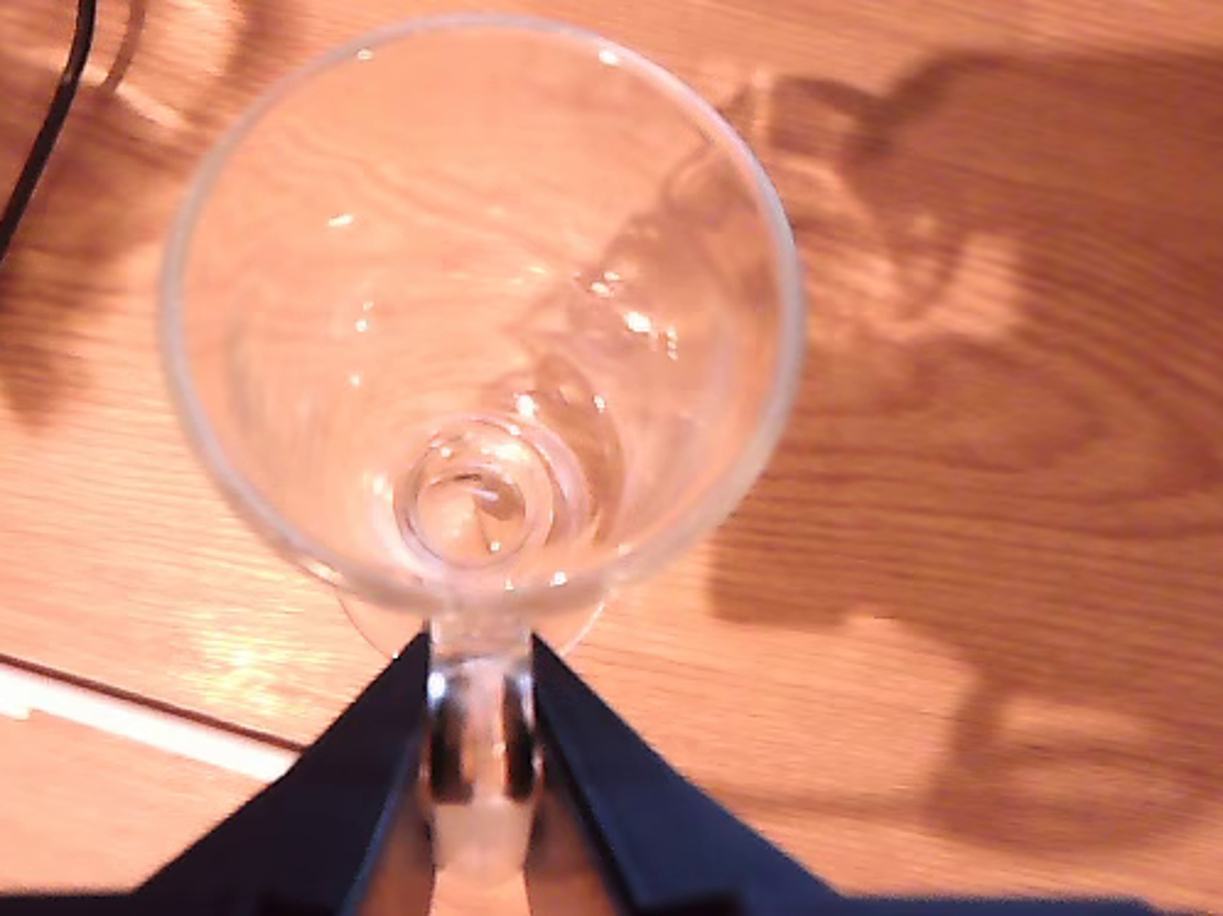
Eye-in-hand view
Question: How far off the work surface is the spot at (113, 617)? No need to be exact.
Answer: 0 cm.

